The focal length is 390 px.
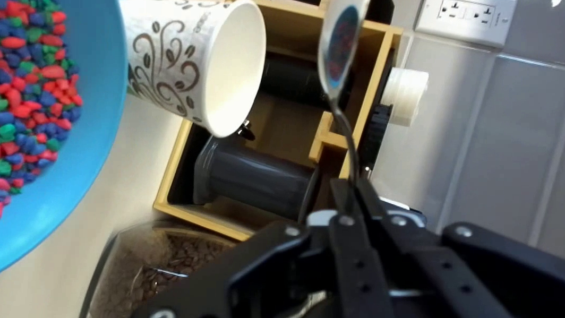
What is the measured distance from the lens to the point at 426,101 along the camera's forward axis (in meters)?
0.522

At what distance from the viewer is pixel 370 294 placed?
86mm

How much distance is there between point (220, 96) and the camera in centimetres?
24.8

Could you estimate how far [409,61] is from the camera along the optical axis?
0.535 metres

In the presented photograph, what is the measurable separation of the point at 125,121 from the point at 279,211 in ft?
0.595

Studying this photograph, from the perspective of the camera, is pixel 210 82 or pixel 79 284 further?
pixel 79 284

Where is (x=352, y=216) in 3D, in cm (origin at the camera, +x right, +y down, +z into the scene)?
(2.4, 1.9, 13.2)

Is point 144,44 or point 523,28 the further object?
point 523,28

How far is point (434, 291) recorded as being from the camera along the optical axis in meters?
0.090

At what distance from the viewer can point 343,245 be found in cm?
10.8

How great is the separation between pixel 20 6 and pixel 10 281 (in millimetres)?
195

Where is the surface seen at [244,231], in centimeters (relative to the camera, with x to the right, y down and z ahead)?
(-4.1, 7.7, 41.2)

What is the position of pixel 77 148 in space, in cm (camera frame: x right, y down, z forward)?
(-11.9, -0.6, 22.4)

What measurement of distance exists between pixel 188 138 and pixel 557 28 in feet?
1.594

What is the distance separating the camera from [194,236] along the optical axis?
0.386 m

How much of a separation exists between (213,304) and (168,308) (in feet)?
0.033

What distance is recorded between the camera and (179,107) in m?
0.243

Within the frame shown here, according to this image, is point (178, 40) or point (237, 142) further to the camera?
point (237, 142)

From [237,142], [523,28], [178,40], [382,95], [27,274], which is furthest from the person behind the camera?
[523,28]

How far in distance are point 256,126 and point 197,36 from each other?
0.295m

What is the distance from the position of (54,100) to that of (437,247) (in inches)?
8.09

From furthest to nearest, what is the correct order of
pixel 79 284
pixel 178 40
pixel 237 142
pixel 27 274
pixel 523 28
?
pixel 523 28
pixel 237 142
pixel 79 284
pixel 27 274
pixel 178 40

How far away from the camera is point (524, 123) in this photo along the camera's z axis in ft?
1.625
